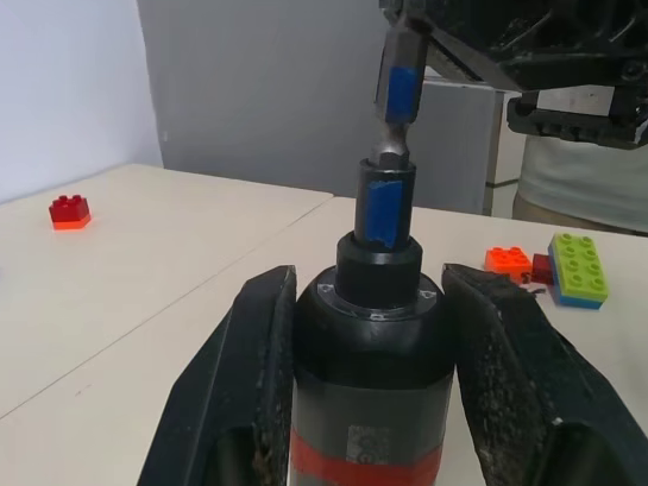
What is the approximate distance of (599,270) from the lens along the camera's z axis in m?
0.41

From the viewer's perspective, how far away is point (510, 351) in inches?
2.60

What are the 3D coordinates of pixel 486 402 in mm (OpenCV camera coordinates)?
(26, 25, 74)

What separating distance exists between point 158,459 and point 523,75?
8.2 centimetres

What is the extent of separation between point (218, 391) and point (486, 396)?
4.2 cm

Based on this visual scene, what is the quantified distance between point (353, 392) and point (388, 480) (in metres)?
0.02

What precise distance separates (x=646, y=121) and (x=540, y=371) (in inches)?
3.19

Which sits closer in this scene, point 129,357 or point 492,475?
point 492,475

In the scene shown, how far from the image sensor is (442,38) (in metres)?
0.07

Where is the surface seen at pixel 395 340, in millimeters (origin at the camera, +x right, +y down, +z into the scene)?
(12, 16, 80)

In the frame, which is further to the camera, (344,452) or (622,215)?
(622,215)

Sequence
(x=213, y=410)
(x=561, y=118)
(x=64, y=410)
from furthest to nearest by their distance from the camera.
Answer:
(x=64, y=410) > (x=561, y=118) > (x=213, y=410)

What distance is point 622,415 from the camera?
2.34 inches

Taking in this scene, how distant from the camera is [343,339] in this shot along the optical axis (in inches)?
3.22

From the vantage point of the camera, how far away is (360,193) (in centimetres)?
7.9

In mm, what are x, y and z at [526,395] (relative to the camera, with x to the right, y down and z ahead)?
(27, 20, 62)

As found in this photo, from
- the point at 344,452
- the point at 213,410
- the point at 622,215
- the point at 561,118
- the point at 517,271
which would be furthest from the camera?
the point at 622,215

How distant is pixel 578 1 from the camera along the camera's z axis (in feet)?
0.26

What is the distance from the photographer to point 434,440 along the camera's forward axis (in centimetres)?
8.9

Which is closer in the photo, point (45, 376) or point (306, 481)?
point (306, 481)

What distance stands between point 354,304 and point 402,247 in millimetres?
13

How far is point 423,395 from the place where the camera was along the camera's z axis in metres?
0.08
